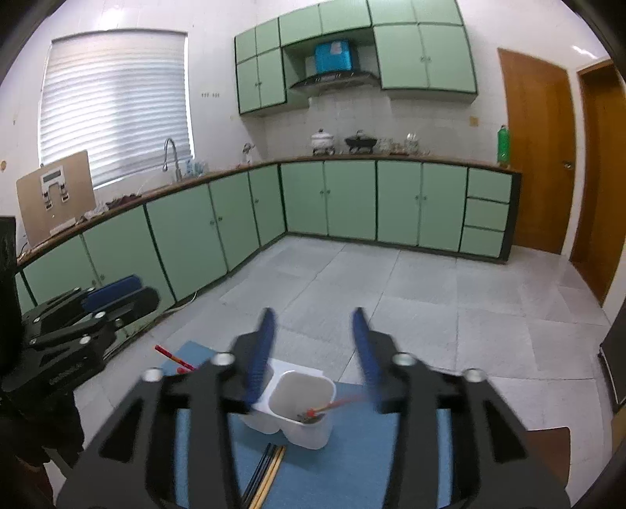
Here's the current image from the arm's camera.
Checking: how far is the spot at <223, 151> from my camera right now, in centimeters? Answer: 214.1 centimeters.
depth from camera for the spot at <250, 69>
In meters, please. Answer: 1.875 meters.
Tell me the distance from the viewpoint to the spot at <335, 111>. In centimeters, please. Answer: 215.0 centimeters.
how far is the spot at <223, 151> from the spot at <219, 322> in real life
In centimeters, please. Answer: 170.1 centimeters.
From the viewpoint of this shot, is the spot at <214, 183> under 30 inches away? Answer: No.
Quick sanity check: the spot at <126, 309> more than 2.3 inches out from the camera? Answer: Yes.
